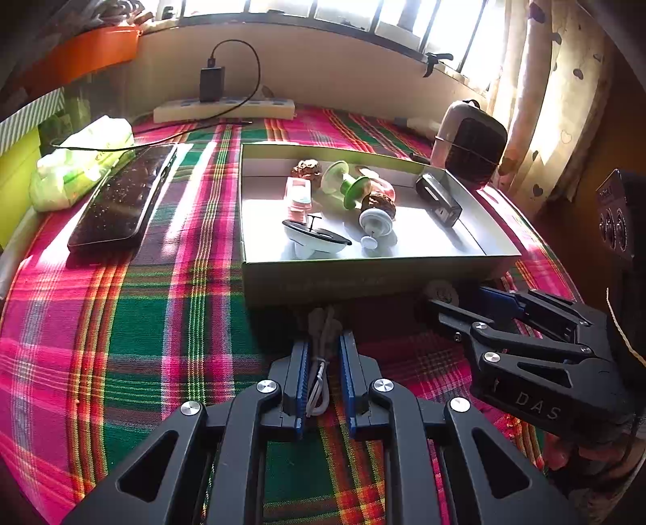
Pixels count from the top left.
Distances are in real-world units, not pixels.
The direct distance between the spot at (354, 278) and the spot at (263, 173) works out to 5.8 in.
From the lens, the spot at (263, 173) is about 8.6 in away.
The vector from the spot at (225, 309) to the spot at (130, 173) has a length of 7.5 in.
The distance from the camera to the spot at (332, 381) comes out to 4.7 in.
